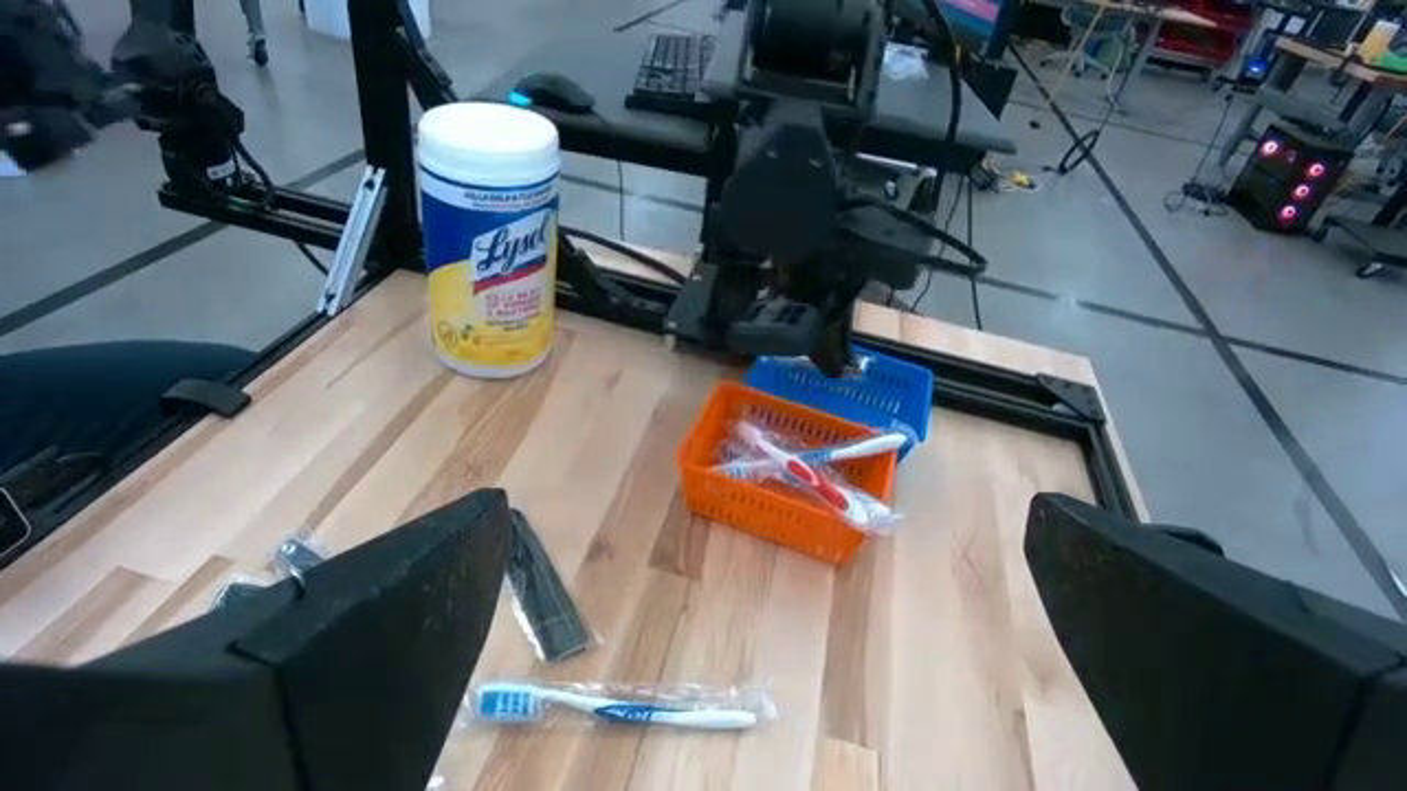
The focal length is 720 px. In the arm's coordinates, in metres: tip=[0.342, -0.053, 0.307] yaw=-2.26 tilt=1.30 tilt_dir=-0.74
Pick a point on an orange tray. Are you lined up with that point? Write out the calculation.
Orange tray: at (788, 475)
Spot straight below the gripper: below the image
Error right in the image ≈ 0.099 m
Error up in the image ≈ 0.316 m
Image right, in the arm's axes = (cos(yaw), sin(yaw)) = (cos(-2.26), sin(-2.26)) = (-0.636, -0.772)
Image up, in the arm's axes = (-sin(yaw), cos(yaw)) = (0.772, -0.636)
Move = error right × image right + error up × image up = 0.099 × (-0.636, -0.772) + 0.316 × (0.772, -0.636) = (0.181, -0.277) m
New position = tip + move = (0.342, -0.053) + (0.181, -0.277) = (0.523, -0.330) m
Distance to move = √(0.181² + (-0.277)²) = 0.331 m
Lined up (within 0.02 m)? 0.331 ≥ 0.02, so no
